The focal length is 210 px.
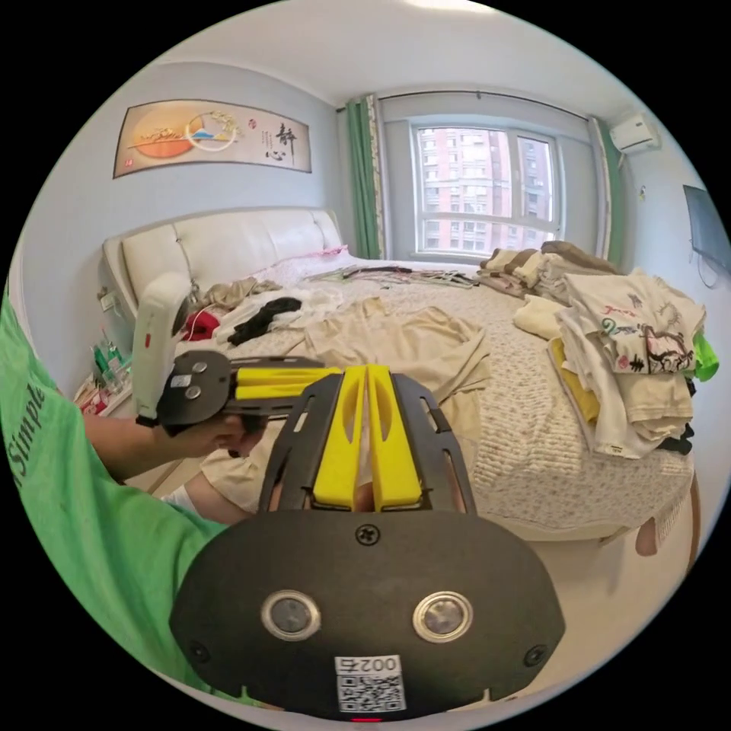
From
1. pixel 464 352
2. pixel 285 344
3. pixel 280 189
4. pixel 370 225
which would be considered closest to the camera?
pixel 464 352

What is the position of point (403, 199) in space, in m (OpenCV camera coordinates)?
(0.466, -2.258, 2.278)

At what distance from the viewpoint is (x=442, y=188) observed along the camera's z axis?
211.6 cm

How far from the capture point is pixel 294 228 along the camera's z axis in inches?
64.02

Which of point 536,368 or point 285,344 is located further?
point 285,344

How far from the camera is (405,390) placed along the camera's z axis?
98 millimetres

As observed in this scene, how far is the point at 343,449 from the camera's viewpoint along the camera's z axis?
73 millimetres

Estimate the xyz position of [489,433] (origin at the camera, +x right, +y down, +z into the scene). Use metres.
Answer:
(0.211, 0.109, 0.327)

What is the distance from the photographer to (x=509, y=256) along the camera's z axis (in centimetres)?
94.7

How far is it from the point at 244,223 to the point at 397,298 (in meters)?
1.34

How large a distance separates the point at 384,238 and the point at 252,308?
2.36 m

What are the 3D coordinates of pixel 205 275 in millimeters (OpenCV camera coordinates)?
(-1010, -592, 1020)

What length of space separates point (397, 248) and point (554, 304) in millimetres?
2555

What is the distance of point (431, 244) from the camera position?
2.60 m

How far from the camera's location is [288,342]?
64.7 centimetres

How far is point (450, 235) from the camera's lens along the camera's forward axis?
7.967 feet

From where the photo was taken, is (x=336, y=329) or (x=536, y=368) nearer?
(x=536, y=368)

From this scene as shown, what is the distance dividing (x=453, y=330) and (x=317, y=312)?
49.4cm

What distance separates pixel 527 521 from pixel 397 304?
0.88 meters

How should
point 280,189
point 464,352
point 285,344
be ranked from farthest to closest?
1. point 280,189
2. point 285,344
3. point 464,352

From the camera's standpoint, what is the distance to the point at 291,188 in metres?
1.60

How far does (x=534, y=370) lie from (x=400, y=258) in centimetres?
275.3

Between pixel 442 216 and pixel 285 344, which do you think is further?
pixel 442 216
